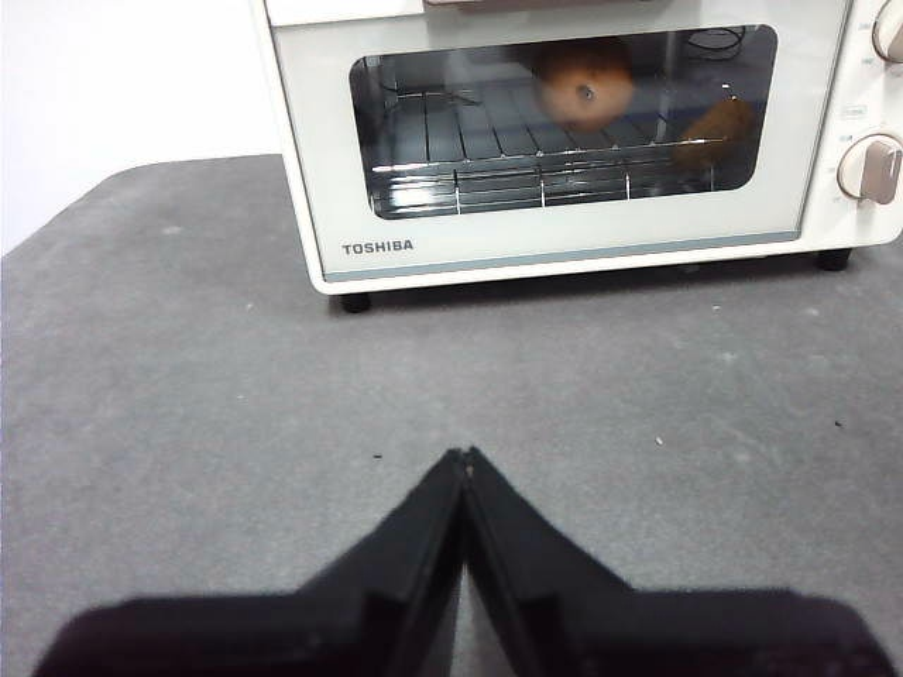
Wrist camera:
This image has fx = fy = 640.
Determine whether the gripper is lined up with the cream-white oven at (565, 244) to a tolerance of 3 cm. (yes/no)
no
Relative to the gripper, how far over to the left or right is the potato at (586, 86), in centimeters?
right by 6 cm
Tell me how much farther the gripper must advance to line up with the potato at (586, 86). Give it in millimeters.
approx. 258 mm
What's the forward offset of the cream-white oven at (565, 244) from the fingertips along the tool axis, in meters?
approx. 0.28 m
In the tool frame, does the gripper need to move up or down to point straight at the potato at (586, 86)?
up
